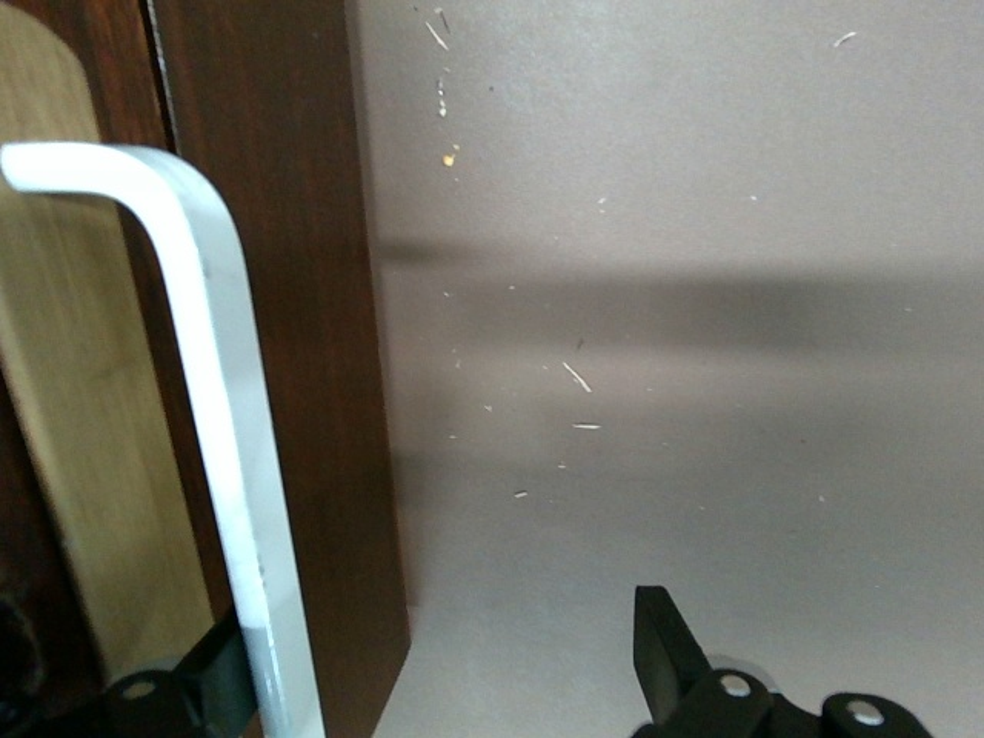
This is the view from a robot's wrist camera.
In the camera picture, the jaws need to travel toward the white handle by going up.
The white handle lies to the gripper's left.
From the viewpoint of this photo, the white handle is 10.3 cm away.
